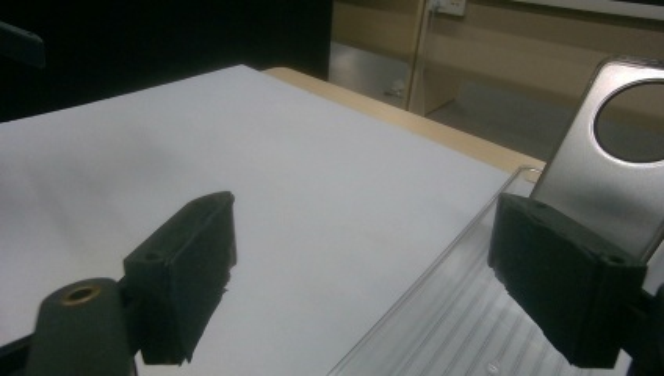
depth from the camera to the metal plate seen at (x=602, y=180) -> 23.5 cm
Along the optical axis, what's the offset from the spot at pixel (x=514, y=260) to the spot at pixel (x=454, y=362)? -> 12.5 cm
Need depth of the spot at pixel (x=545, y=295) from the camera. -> 7.6 cm
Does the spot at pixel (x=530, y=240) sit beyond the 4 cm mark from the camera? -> Yep
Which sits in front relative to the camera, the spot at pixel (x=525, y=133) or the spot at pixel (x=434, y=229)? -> The spot at pixel (x=434, y=229)
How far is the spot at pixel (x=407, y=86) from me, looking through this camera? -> 184.9 cm
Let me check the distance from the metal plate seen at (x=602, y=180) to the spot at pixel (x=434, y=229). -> 12.9 cm
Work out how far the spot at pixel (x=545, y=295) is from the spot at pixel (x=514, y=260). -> 1.2 cm
